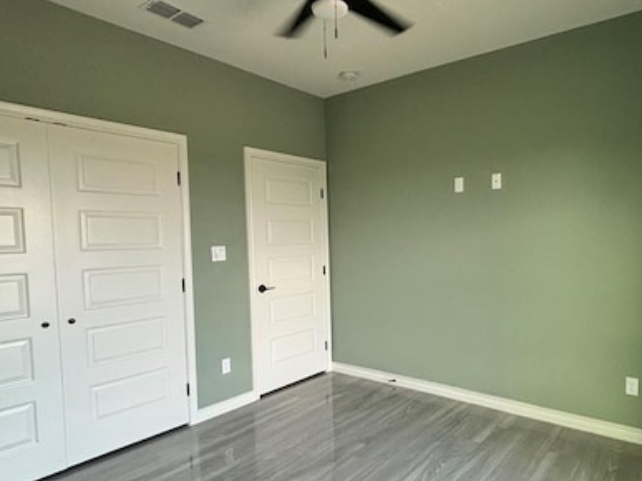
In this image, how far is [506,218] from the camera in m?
2.95

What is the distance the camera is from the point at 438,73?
11.1 ft

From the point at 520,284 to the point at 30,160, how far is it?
126 inches

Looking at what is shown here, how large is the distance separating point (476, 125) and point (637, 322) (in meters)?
1.82

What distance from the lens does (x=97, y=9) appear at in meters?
2.79

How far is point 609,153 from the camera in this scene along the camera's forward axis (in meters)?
2.47

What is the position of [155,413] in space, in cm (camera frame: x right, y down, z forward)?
(-112, 123, 303)

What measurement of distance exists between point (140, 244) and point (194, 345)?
0.85 meters

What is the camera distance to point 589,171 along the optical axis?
2552 millimetres

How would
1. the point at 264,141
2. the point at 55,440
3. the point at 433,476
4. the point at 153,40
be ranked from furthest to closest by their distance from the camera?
the point at 264,141 > the point at 153,40 > the point at 55,440 > the point at 433,476

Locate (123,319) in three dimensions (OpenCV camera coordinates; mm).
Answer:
(-1266, 539, 2944)

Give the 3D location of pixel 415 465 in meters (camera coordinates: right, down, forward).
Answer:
(0.59, 1.36, 2.34)

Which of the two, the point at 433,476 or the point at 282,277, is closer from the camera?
the point at 433,476

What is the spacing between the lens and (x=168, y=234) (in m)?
3.15

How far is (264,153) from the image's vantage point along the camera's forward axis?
3710 mm

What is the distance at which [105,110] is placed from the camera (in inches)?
115

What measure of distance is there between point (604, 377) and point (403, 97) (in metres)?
2.72

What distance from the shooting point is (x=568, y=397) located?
2632mm

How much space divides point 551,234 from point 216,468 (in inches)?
105

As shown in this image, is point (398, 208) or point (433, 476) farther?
point (398, 208)

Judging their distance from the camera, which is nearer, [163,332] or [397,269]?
[163,332]

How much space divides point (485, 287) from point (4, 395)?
10.2 feet

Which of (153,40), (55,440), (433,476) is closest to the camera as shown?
(433,476)
